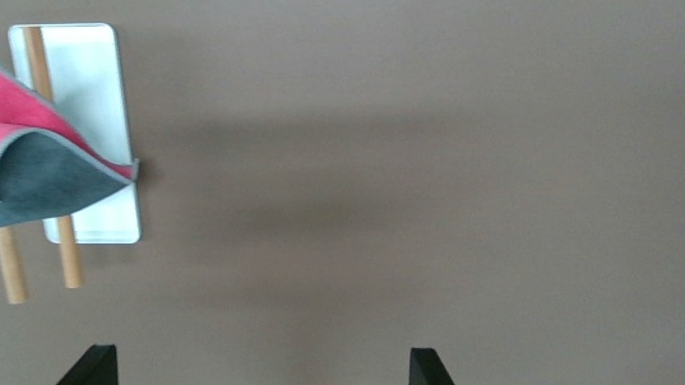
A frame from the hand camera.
how far left right up down to get on the small white tray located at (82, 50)
Roughly is fine. Write numbers in words. Left two hundred nine millimetres, up one hundred fifty-four millimetres.
What is the separation between the fingertips and the cloth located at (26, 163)? Roughly is fine. Write numbers in words. Three hundred thirty-two millimetres.
Do the fingers need to come up or go down in the wrist cam's view to aim at the wooden stick located at (33, 40)? Up.
Does the wooden stick located at (33, 40) sit on the left-hand side of the gripper in this picture? Yep.
Along the gripper's pointing direction, how far is the fingertip plane from the small white tray? Roughly is fine. Write numbers in words. Three hundred fifty-one millimetres.
